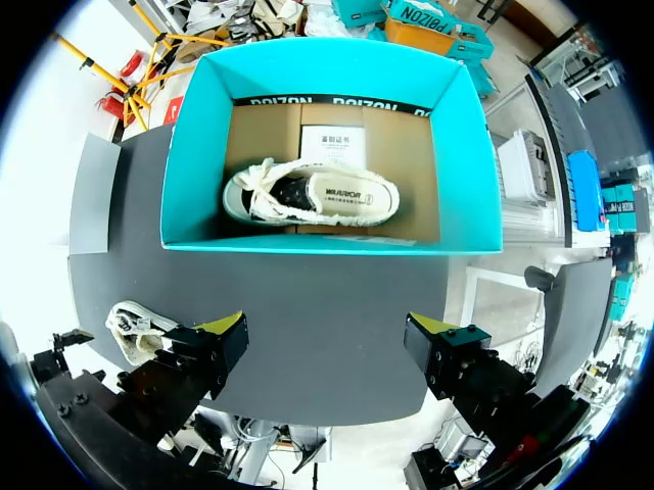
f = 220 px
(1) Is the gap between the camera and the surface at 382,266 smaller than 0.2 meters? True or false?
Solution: false
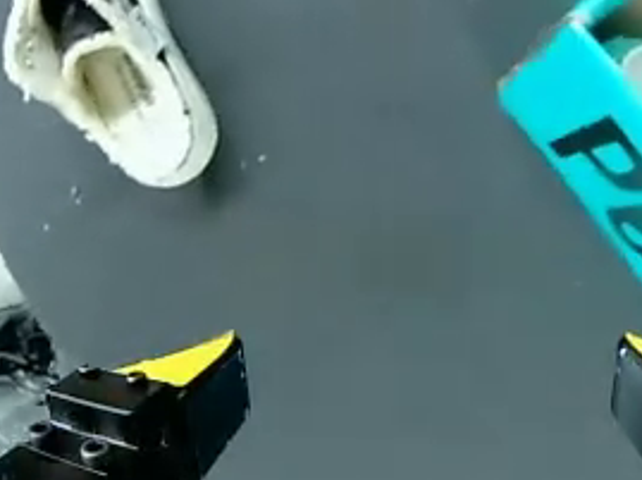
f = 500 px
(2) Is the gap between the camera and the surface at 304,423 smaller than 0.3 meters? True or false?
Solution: false
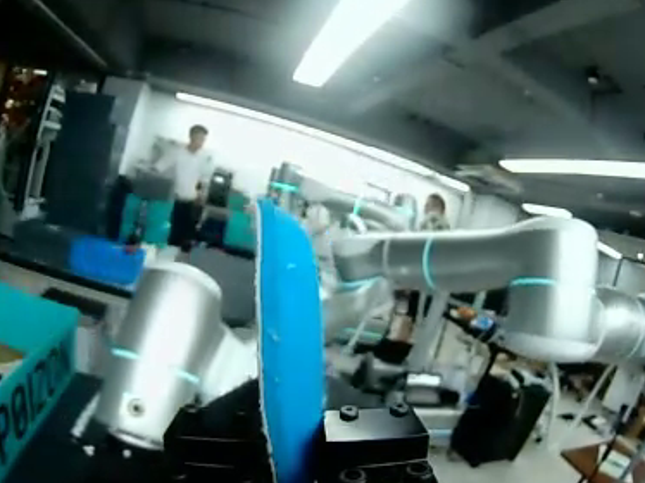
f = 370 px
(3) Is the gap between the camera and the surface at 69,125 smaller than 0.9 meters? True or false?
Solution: false
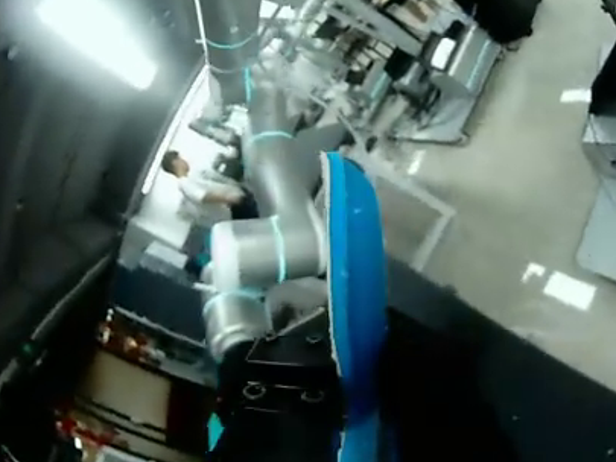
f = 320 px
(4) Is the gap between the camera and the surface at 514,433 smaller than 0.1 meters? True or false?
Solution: false
